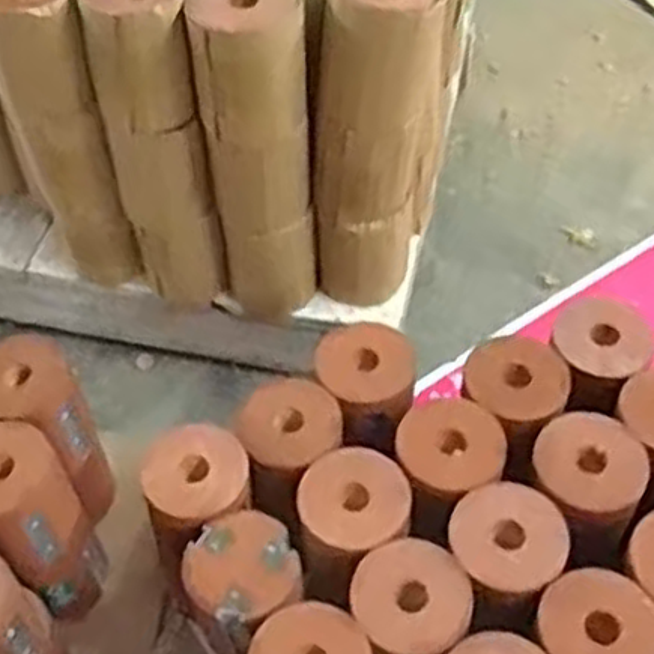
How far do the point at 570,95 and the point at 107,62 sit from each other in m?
0.727

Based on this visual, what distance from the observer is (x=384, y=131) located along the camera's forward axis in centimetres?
73.7

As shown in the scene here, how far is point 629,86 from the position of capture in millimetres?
1253

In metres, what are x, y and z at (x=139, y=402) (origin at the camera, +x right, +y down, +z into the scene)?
(-0.192, 0.077, 0.993)

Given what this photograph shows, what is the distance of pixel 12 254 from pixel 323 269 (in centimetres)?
32.3

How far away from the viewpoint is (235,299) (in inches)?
35.78

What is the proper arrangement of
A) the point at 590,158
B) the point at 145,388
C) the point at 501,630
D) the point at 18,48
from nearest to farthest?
the point at 501,630 < the point at 18,48 < the point at 145,388 < the point at 590,158

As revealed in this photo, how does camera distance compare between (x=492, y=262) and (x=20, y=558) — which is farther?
(x=492, y=262)

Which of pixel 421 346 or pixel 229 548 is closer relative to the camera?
pixel 229 548

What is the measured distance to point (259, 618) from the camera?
0.642 meters

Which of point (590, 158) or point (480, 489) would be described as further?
point (590, 158)

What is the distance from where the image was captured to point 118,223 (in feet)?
2.793

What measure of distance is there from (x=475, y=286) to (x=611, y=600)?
47.3 cm

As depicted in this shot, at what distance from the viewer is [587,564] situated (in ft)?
2.170

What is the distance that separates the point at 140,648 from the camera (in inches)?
32.26

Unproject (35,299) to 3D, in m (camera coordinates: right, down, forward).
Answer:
(-0.299, -0.028, 0.987)

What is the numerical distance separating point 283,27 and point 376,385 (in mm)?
281

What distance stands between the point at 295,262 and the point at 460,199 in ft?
1.202

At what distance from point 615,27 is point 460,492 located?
0.866 metres

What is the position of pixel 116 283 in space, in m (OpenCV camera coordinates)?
(-0.203, -0.042, 0.932)

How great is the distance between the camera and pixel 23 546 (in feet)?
2.375

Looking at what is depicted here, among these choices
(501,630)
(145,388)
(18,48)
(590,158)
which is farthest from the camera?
(590,158)

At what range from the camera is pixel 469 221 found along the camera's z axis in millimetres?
1130
